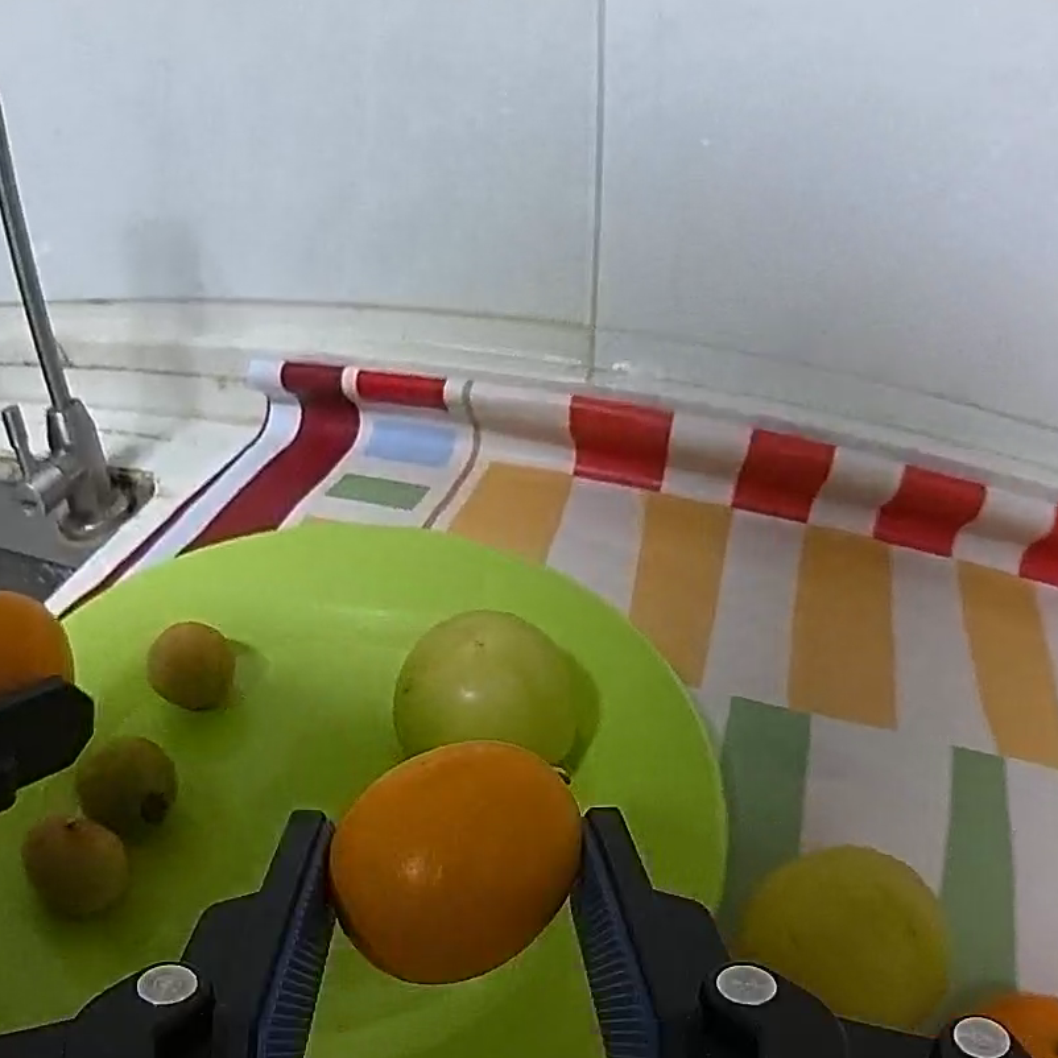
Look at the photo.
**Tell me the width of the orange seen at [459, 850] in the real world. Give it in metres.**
0.035 metres

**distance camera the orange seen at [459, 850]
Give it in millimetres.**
99 millimetres

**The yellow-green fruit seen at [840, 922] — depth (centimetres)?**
14.4 centimetres

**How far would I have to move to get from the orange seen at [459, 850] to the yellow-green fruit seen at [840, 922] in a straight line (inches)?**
3.8 inches

